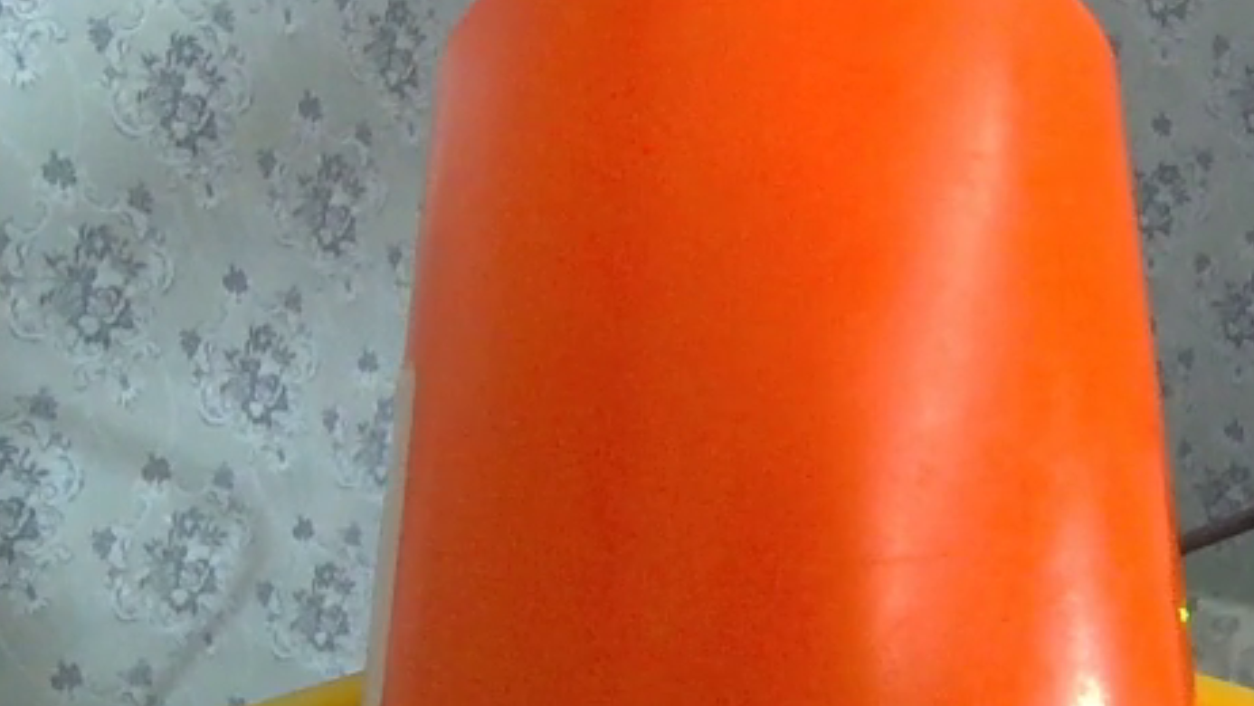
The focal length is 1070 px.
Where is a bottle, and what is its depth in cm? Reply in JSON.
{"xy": [780, 346], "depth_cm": 5.4}
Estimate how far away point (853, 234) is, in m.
0.056
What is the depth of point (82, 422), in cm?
42.1
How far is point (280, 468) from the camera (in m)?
0.505
